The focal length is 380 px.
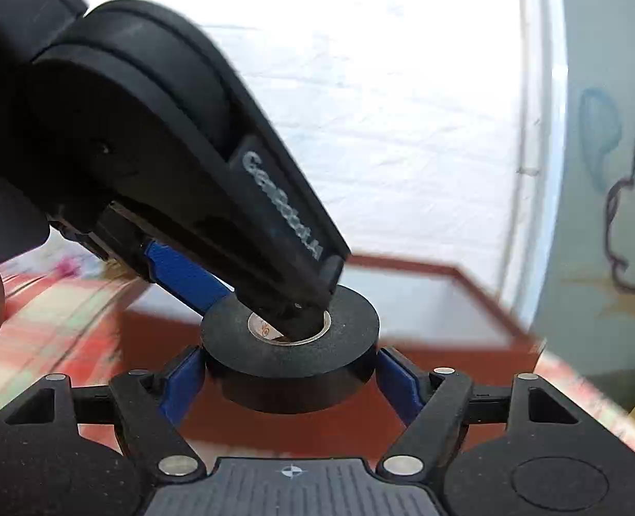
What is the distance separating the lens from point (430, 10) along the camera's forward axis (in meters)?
0.452

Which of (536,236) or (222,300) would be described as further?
(536,236)

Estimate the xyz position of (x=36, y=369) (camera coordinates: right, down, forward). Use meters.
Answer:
(-0.252, 0.101, 0.267)

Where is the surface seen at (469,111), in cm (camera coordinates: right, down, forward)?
(21.6, -20.5, 48.3)

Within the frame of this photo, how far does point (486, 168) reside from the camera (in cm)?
50.5

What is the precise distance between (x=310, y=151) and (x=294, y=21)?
198 millimetres

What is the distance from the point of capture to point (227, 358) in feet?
0.346

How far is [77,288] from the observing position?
0.447m

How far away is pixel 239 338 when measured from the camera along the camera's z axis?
4.48 inches

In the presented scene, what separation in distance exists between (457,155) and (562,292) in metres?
0.310

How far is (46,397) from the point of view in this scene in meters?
0.069

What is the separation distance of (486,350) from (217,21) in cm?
52.4

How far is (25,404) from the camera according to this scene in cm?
6.4

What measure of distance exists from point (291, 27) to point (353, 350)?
0.499 metres

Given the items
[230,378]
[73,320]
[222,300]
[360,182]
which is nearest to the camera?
[230,378]

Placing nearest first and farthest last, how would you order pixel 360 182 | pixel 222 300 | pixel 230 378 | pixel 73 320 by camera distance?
pixel 230 378 < pixel 222 300 < pixel 73 320 < pixel 360 182

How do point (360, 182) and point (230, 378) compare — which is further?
point (360, 182)

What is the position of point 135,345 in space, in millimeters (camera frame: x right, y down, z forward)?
(-104, 50, 199)

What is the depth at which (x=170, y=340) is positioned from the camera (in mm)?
198

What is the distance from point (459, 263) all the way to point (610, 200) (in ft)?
1.155

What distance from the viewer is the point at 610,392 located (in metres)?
0.672

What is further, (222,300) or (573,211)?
(573,211)

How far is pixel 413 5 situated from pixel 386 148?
0.227 m
